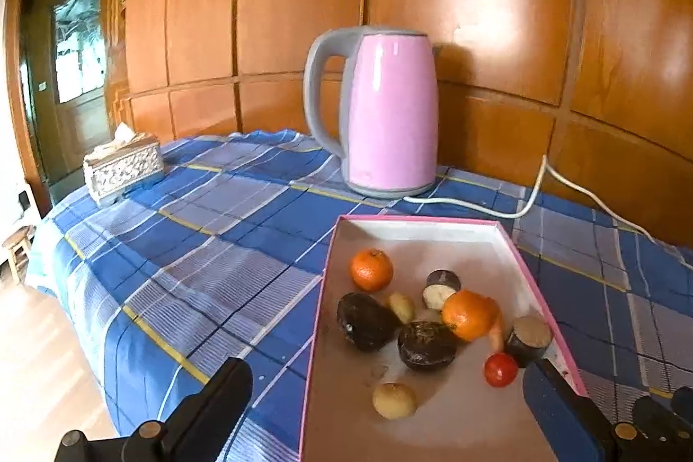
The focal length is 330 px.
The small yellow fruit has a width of 3 cm.
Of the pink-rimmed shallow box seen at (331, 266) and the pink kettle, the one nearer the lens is the pink-rimmed shallow box.
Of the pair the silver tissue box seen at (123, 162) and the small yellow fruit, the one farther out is the silver tissue box.
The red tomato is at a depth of 21 cm.
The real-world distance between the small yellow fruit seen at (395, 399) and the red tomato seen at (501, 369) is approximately 8 cm.
